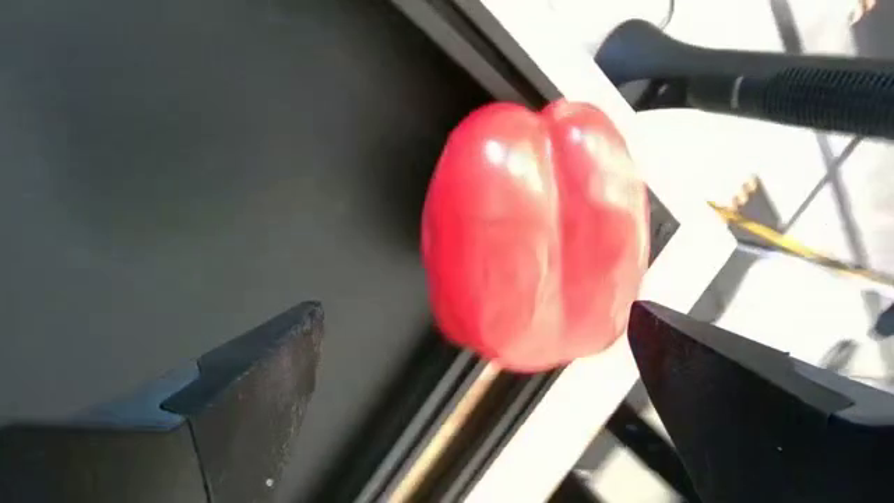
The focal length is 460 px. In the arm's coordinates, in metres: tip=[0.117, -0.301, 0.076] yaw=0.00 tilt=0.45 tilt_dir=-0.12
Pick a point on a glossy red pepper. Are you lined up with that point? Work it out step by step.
Glossy red pepper: at (535, 214)
Going straight down, the gripper lands at: (358, 201)
Gap right in the image ≈ 0.044 m
Gap up in the image ≈ 0.010 m, ignoring height (the point only appears below the landing spot because of the viewpoint)
Image right, in the arm's axes = (cos(yaw), sin(yaw)) = (cos(0.00), sin(0.00)) = (1.000, 0.000)
Image up, in the arm's axes = (-sin(yaw), cos(yaw)) = (0.000, 1.000)
Move = gap right × image right + gap up × image up = 0.044 × (1.000, 0.000) + 0.010 × (0.000, 1.000) = (0.044, 0.010) m
New position = tip + move = (0.117, -0.301) + (0.044, 0.010) = (0.161, -0.291) m
Length of the move = √(0.044² + 0.010²) = 0.045 m
Lined up (within 0.02 m)? 0.045 ≥ 0.02, so no
